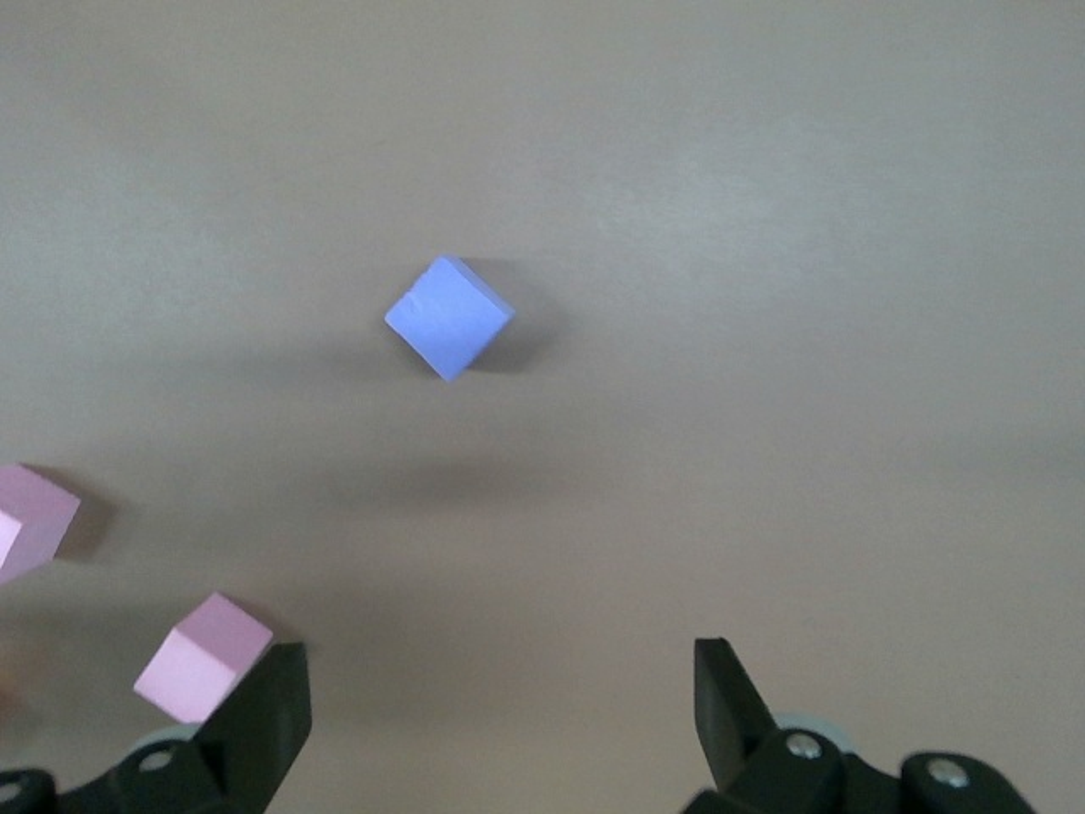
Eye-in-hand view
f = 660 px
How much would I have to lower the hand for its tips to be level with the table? about 0.331 m
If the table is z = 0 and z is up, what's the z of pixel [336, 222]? about 0.000 m
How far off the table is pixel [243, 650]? about 0.036 m
